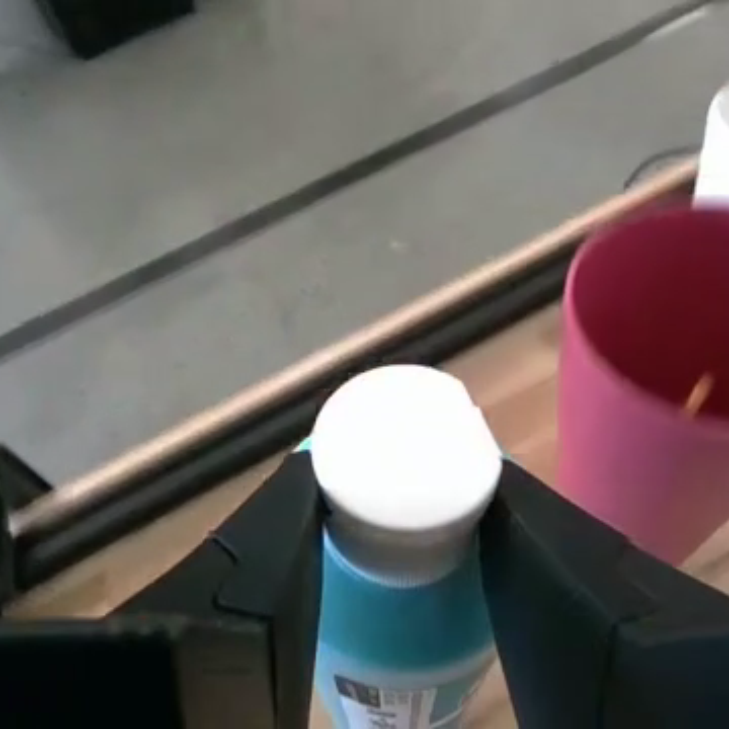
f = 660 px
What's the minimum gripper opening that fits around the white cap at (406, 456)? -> Roughly 2.4 cm.
